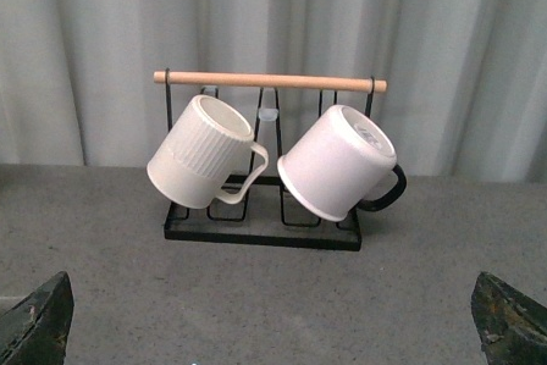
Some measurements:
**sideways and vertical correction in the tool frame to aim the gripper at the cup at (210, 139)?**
left: 0.9 inches, down: 5.4 inches

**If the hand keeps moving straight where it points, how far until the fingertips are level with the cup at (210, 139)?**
13.9 inches

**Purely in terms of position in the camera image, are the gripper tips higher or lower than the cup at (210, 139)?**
lower

